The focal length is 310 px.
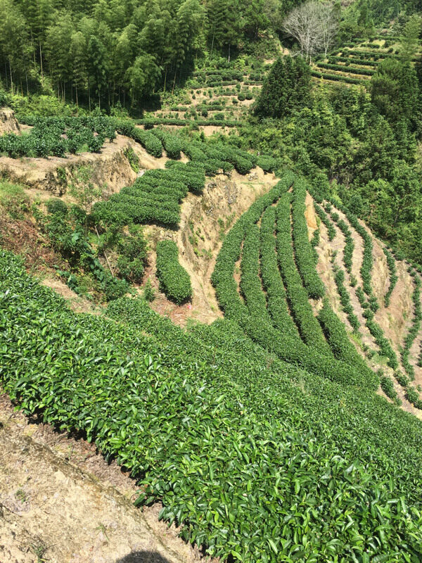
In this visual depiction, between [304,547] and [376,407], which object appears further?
[376,407]

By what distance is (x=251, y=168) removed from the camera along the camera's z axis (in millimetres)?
32719

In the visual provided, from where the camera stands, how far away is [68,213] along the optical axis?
14.4 metres

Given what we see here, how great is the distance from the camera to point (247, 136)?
42.8 meters

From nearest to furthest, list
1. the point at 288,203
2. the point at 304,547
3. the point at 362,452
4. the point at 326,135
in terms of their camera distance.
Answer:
the point at 304,547 → the point at 362,452 → the point at 288,203 → the point at 326,135

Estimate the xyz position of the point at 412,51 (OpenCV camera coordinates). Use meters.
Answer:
(35.27, -40.32, 54.94)

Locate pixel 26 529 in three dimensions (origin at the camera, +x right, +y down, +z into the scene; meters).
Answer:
(-2.70, 3.62, 4.59)

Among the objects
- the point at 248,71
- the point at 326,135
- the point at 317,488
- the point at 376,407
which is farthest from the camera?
the point at 248,71

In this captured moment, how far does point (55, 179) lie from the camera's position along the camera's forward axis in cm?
1534

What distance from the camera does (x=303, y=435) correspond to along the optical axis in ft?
19.4

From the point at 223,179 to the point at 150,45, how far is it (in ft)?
96.2

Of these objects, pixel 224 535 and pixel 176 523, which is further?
pixel 176 523

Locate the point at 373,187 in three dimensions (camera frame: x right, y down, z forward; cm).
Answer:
(2145, -1243, 4153)

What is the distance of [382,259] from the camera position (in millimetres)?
31797

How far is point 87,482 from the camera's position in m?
5.34

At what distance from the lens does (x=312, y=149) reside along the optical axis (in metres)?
42.3

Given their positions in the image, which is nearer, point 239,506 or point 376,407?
point 239,506

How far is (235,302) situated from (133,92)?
34.2m

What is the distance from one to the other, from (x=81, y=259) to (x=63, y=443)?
900 centimetres

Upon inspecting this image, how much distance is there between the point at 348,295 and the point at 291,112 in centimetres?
3232

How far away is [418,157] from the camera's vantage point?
42.4 m

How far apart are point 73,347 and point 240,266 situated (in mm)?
17484

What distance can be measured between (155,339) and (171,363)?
240 cm
